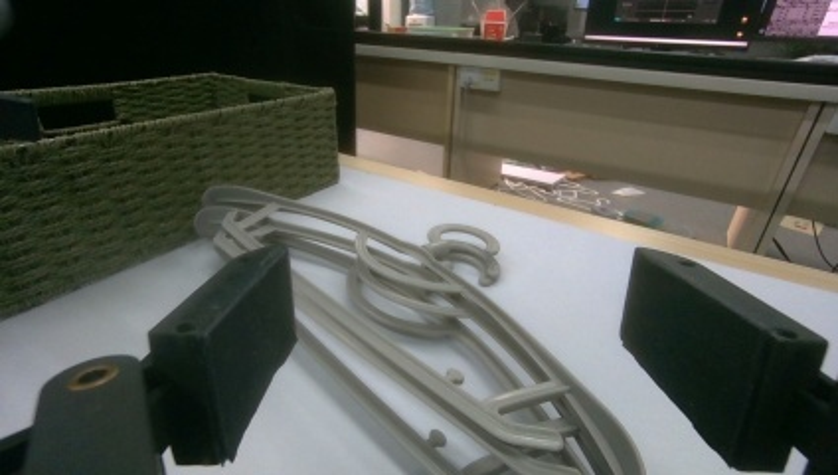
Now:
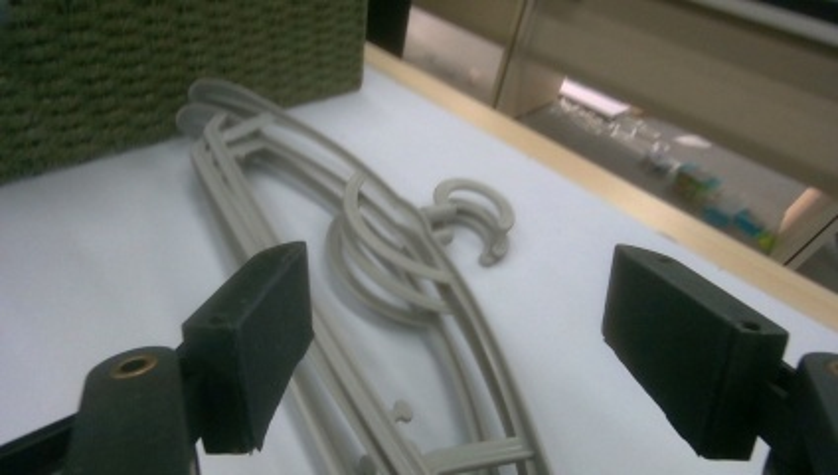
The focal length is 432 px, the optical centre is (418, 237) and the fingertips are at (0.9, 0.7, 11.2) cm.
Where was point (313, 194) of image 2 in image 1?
[327, 263]
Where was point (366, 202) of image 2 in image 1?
[374, 253]
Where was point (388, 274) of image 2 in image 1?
[406, 298]
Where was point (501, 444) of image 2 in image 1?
[540, 386]
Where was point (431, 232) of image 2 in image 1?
[435, 260]
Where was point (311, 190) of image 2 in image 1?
[322, 258]
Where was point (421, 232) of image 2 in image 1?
[427, 262]
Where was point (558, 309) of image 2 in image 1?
[559, 306]
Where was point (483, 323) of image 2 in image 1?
[499, 313]
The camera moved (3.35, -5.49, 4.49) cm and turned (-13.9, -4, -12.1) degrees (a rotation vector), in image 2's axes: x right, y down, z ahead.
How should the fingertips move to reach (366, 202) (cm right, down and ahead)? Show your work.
Same point in image 1: (374, 253)
Lens distortion: small
With the camera's turn undone = (374, 253) rotated by (13.9, 4, 12.1) degrees = (412, 141)
Parallax in y = 141 − 202 = -61 px
Pixels from centre = 141 − 237 = -96 px
Depth = (focal length × move down − pixels from centre × move ahead) / parallax = (432 × (-5.49) − (-96) × 4.49) / (-61) = (-2371.68 − (-431.04)) / (-61) = -1940.64 / (-61) = 31.8 cm
Right of the camera = (x − centre x) × depth / focal length = (366 − 418) × 31.8 / 432 = -3.8 cm
Down from the camera = (y − centre y) × depth / focal length = (202 − 237) × 31.8 / 432 = -2.6 cm
Offset = (right, down, depth) − fingertips = (-3.8, -2.6, 31.8) − (0.9, 0.7, 11.2) = (-4.7, -3.3, 20.6) cm
Would closing now pinch that exact spot? no
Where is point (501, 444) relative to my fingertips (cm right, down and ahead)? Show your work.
Same point in image 1: (540, 386)
Lens distortion: small
With the camera's turn undone = (540, 386) rotated by (13.9, 4, 12.1) degrees = (543, 302)
Parallax in y = 302 − 444 = -142 px
Pixels from centre = 302 − 237 = 65 px
Depth = (focal length × move down − pixels from centre × move ahead) / parallax = (432 × (-5.49) − 65 × 4.49) / (-142) = (-2371.68 − 291.85) / (-142) = -2663.53 / (-142) = 18.8 cm
Right of the camera = (x − centre x) × depth / focal length = (501 − 418) × 18.8 / 432 = 3.6 cm
Down from the camera = (y − centre y) × depth / focal length = (444 − 237) × 18.8 / 432 = 9.0 cm
Offset = (right, down, depth) − fingertips = (3.6, 9.0, 18.8) − (0.9, 0.7, 11.2) = (2.7, 8.3, 7.6) cm
Would closing now pinch that exact spot? no
